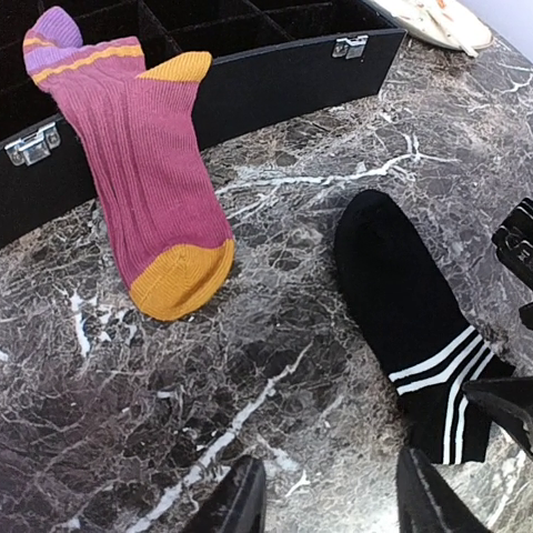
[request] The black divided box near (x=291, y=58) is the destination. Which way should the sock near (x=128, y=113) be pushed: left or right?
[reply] right
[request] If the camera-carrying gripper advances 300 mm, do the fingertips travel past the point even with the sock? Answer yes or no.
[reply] Yes
